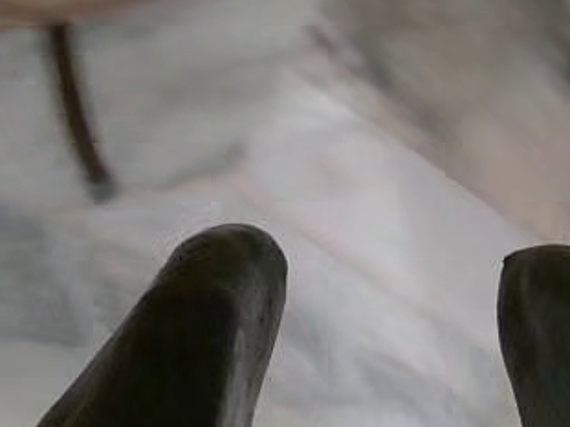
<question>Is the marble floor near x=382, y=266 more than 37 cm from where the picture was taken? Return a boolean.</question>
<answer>true</answer>
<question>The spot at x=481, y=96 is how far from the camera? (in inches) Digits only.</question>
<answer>27.6</answer>
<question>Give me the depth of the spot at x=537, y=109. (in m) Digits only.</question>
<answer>0.701</answer>
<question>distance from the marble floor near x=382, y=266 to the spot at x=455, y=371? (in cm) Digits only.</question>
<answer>11.6</answer>
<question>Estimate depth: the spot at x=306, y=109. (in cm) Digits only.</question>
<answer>69.7</answer>
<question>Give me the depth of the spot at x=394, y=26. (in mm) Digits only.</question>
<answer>712</answer>
